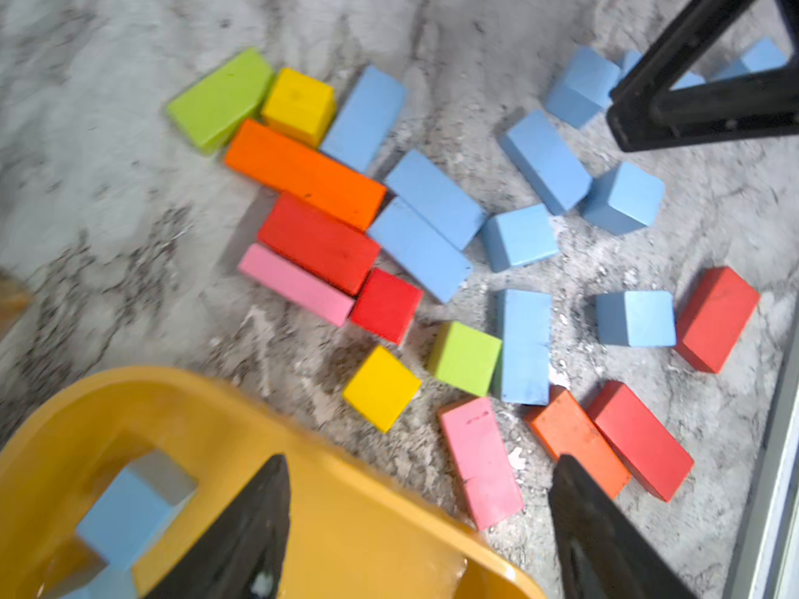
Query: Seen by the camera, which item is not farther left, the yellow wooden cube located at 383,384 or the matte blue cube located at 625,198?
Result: The matte blue cube.
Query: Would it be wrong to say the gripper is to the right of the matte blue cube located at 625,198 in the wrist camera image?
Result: Yes.
